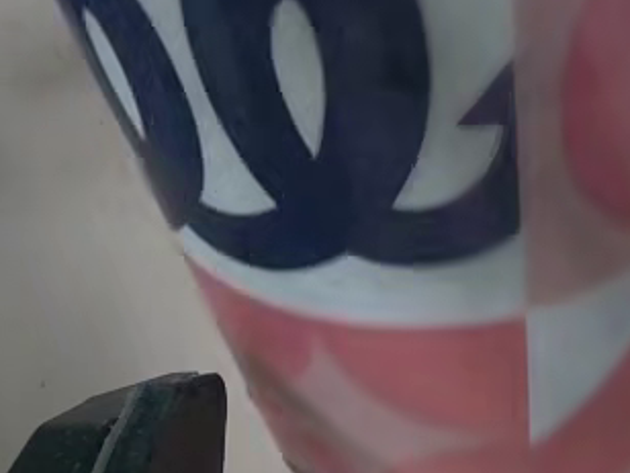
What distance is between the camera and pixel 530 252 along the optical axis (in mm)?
68

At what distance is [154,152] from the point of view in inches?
2.93

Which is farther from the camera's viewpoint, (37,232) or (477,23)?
(37,232)

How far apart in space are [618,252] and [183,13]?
0.141 ft

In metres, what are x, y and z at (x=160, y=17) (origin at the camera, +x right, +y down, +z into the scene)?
(-0.011, -0.016, 0.064)

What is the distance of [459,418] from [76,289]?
14.8 cm

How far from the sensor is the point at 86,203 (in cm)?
23.4

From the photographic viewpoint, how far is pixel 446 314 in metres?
0.071

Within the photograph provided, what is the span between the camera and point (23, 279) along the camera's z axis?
21.6 centimetres

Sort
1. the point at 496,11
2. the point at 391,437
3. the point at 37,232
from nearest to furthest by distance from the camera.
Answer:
the point at 496,11 → the point at 391,437 → the point at 37,232

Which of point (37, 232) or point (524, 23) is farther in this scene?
point (37, 232)

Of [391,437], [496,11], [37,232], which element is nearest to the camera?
[496,11]

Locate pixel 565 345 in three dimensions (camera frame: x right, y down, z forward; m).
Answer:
(0.025, 0.011, 0.077)

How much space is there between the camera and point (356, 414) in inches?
3.35

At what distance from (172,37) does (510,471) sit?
5.9cm

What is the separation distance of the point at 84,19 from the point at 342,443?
0.167 ft

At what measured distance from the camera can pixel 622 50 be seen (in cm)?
6.1

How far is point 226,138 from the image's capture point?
0.068 metres

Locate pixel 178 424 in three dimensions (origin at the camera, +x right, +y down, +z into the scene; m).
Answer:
(-0.013, 0.019, 0.079)

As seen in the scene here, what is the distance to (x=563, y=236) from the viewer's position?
68 mm

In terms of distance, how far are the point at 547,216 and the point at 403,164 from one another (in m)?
0.013

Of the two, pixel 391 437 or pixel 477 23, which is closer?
pixel 477 23

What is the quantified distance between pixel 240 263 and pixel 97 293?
0.139m
